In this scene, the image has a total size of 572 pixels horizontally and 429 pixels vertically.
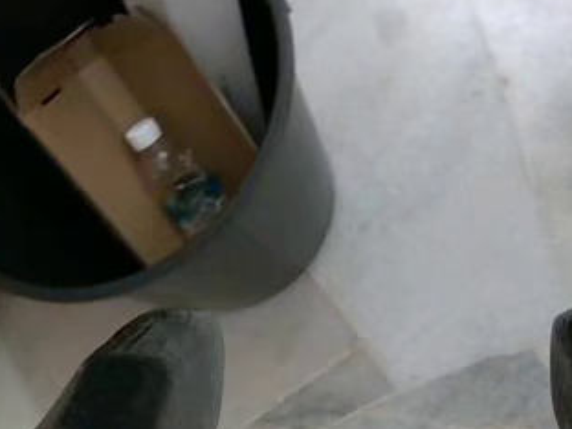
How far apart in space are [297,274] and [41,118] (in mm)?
269

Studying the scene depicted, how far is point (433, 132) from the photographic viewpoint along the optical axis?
74.5 centimetres

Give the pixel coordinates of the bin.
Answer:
(272, 195)

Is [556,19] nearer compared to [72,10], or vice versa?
[72,10]

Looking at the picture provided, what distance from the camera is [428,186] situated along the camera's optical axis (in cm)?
73.1

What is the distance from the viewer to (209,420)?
0.094 meters

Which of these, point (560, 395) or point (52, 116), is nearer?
point (560, 395)

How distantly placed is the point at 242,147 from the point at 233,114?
0.045 metres

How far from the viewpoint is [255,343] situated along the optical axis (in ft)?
2.422

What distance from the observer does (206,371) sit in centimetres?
9.1

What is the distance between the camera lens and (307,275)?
0.741 metres

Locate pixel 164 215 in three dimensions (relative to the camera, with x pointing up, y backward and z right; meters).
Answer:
(-0.001, -0.709, -0.114)

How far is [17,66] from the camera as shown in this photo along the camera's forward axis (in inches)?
24.99

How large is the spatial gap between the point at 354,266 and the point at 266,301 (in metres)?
0.096

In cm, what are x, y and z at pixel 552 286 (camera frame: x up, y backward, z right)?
(-6.6, -66.8, 24.7)

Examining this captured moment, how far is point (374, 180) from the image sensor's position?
0.749 meters

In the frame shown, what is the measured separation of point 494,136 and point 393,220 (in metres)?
0.129

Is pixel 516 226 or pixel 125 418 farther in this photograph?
pixel 516 226
